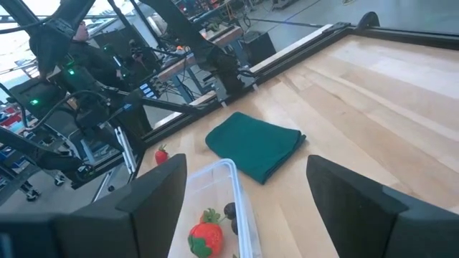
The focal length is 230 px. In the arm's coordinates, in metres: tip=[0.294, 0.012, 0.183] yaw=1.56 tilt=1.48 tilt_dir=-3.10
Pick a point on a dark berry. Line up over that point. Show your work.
Dark berry: pixel (226, 211)
Going straight down, the gripper lands: below the picture
Error right in the picture: about -0.109 m
Error up in the picture: about 0.157 m
Picture right, in the arm's axes = (cos(yaw), sin(yaw)) = (cos(1.56), sin(1.56)) = (0.011, 1.000)
Picture up, in the arm's axes = (-sin(yaw), cos(yaw)) = (-1.000, 0.011)
Move = error right * picture right + error up * picture up = -0.109 * (0.011, 1.000) + 0.157 * (-1.000, 0.011) = (-0.158, -0.107) m
Target = tip + move = (0.294, 0.012) + (-0.158, -0.107) = (0.136, -0.095) m
Distance to move = sqrt((-0.158)^2 + (-0.107)^2) = 0.191 m
Lined up to begin with (within 0.02 m)? 0.191 >= 0.02, so no
